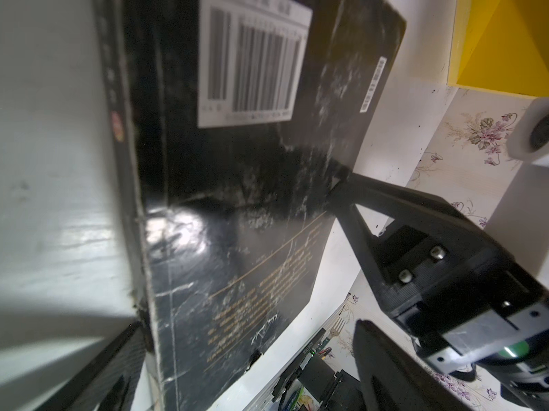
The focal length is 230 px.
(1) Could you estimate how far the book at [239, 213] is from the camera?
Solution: 0.088m.
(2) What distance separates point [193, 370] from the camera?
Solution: 0.116m.
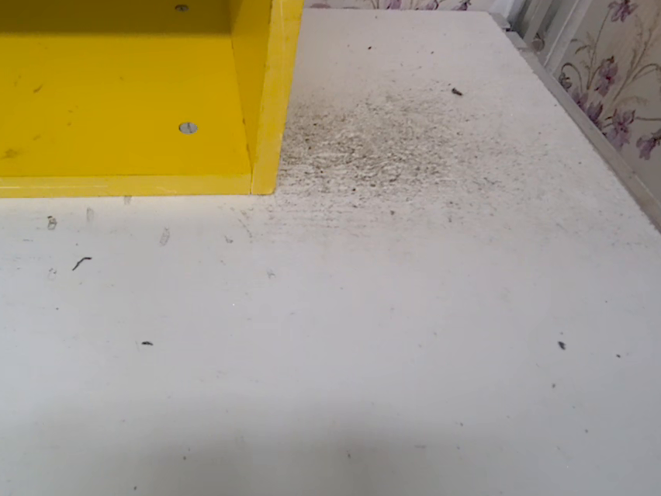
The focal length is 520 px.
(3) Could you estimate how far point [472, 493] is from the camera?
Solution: 0.189m.
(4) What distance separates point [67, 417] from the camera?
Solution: 0.169m.
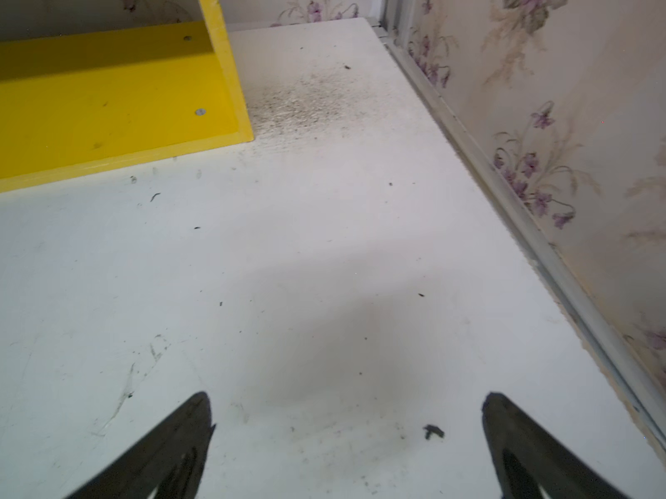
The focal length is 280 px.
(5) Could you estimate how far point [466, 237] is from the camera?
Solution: 0.229m.
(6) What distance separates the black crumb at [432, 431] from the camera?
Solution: 0.167m.
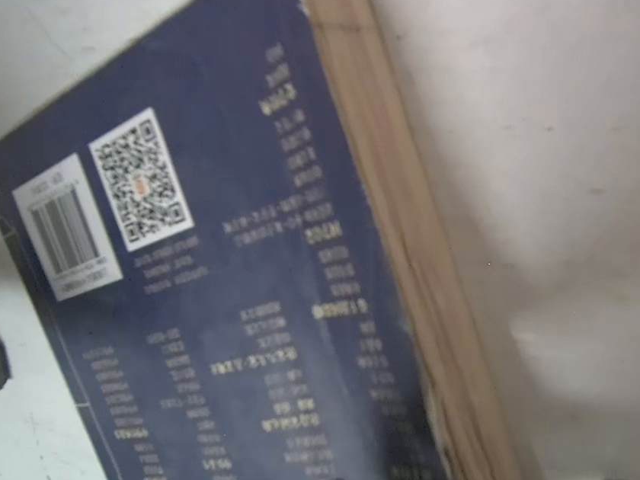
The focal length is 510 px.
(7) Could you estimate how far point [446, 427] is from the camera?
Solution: 0.092m.
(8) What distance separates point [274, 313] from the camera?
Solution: 0.115m.
